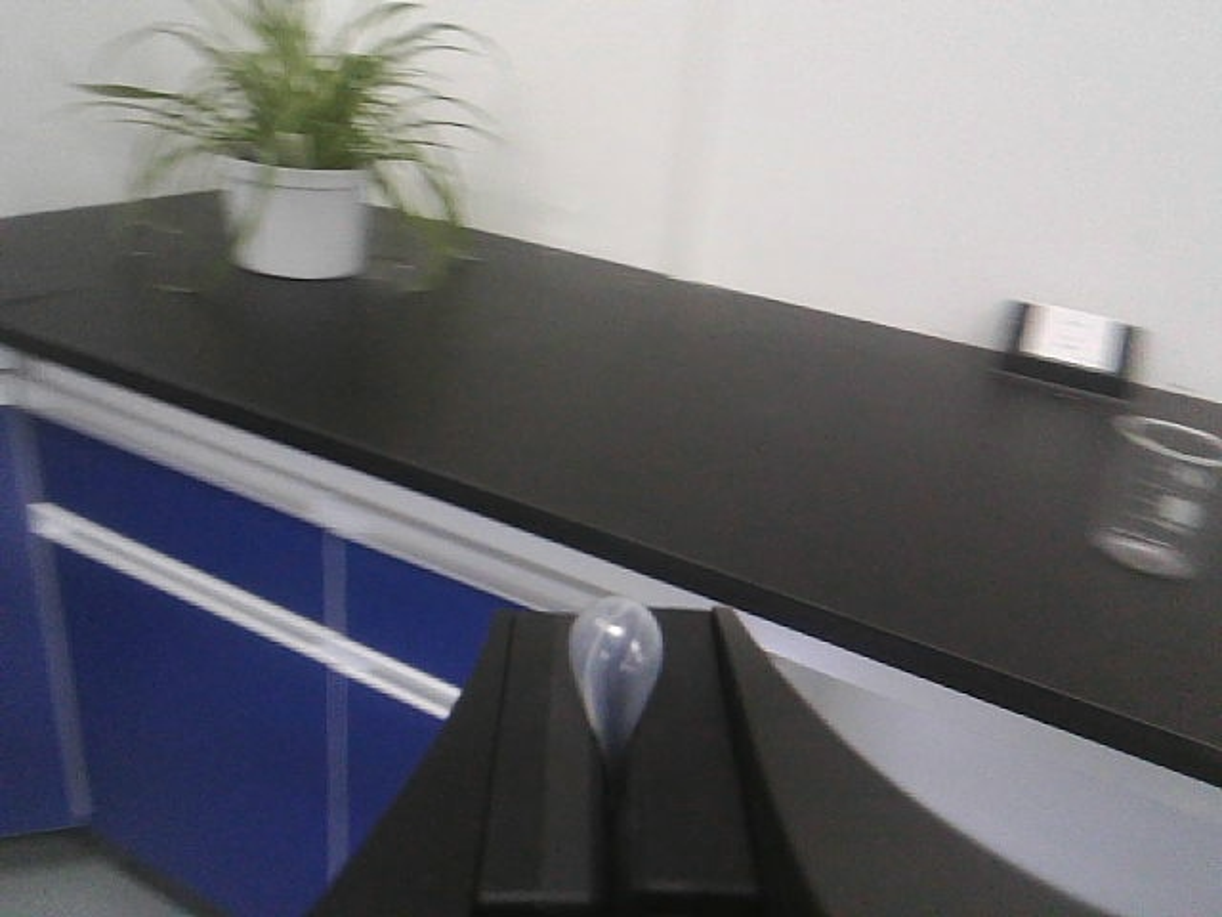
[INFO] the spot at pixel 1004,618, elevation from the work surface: 0.0 cm
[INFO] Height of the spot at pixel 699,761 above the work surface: 25.8 cm
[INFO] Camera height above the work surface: 32.2 cm
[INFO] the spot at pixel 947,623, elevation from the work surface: 0.0 cm
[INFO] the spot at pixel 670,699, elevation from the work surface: 25.7 cm
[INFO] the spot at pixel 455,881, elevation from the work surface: 26.1 cm
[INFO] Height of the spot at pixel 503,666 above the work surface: 25.5 cm
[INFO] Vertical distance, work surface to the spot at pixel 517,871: 26.0 cm
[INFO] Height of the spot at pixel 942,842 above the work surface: 26.8 cm
